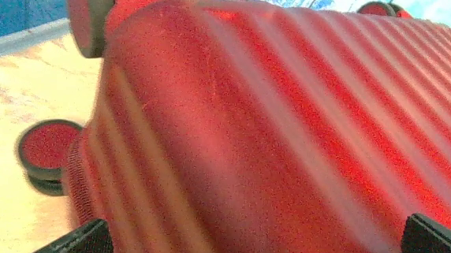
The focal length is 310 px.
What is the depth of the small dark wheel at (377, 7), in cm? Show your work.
Physical size ≈ 3.8 cm
Edges: (362, 7), (394, 9)
Size in the image = √((394 - 362)² + (9 - 7)²) = 32 px
Distance = focal length · physical size / size in the image = 310 · 3.8 / 32 = 36.8 cm
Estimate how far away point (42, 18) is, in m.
0.439
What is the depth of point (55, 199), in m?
0.281
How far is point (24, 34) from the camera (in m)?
0.413
